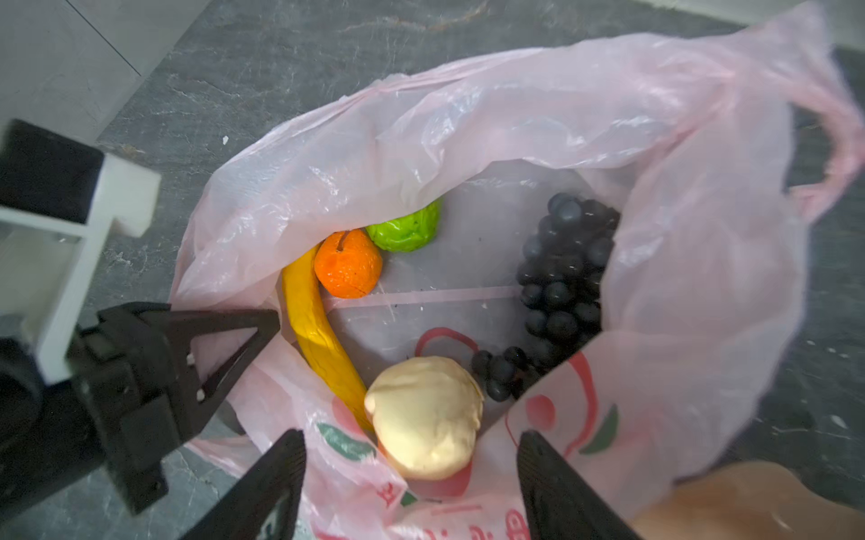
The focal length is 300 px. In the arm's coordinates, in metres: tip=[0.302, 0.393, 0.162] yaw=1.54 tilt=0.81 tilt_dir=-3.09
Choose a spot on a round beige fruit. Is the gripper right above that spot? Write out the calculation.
Round beige fruit: at (425, 416)
Where the gripper would land: (423, 416)
Offset right in the picture ≈ 0.002 m
Offset up in the picture ≈ 0.000 m
Picture right, in the arm's axes = (cos(yaw), sin(yaw)) = (cos(1.54), sin(1.54)) = (0.031, 1.000)
Picture up, in the arm's axes = (-sin(yaw), cos(yaw)) = (-1.000, 0.031)
Move = offset right * picture right + offset up * picture up = 0.002 * (0.031, 1.000) + 0.000 * (-1.000, 0.031) = (0.000, 0.002) m
Target = tip + move = (0.302, 0.393) + (0.000, 0.002) = (0.302, 0.395) m
Length of the move = sqrt(0.000^2 + 0.002^2) = 0.002 m
Lined up (within 0.02 m)? 0.002 < 0.02, so yes
